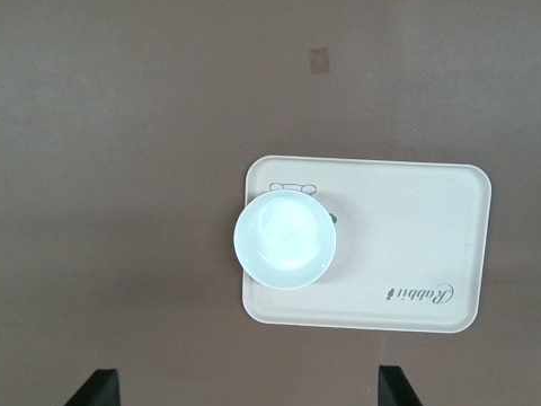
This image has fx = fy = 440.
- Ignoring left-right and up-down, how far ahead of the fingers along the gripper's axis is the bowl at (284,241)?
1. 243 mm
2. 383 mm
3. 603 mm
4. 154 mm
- 2
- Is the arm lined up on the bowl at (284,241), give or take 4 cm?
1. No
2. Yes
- 2
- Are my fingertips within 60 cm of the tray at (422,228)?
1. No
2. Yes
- 2
